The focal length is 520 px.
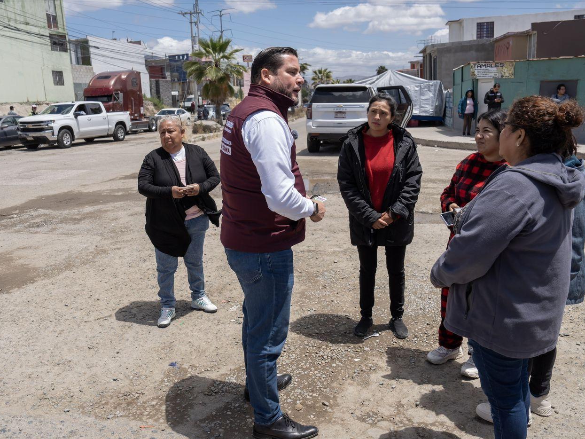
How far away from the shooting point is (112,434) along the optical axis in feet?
9.68

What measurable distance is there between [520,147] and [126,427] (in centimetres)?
257

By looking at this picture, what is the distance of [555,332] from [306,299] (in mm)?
2831

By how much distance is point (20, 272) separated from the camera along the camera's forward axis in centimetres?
582

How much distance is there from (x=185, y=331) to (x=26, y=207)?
6.47 metres

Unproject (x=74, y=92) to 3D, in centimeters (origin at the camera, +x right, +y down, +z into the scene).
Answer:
(-1680, -973, 3983)

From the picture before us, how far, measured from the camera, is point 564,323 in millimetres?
4311

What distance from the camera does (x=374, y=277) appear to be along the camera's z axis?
431 cm

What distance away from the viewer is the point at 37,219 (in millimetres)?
8415

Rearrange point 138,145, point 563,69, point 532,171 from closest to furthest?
point 532,171 → point 563,69 → point 138,145

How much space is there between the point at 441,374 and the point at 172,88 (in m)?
72.2

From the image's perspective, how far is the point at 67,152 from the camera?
19.6 metres

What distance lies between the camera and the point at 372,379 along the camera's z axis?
3.53 m

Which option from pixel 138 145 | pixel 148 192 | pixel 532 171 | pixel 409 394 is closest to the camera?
pixel 532 171

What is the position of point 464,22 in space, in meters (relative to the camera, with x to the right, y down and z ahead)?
(19.91, -22.80, 61.64)

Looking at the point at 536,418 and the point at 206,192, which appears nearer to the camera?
the point at 536,418

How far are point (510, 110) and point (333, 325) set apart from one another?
2.56 metres

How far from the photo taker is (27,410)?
10.5ft

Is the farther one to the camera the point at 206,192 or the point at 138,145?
the point at 138,145

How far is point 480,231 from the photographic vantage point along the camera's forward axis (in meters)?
2.11

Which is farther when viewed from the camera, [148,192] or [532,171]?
[148,192]

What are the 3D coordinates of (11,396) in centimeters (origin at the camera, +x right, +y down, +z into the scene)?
(-184, 116, 336)

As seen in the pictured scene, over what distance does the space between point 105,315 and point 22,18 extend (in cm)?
3665
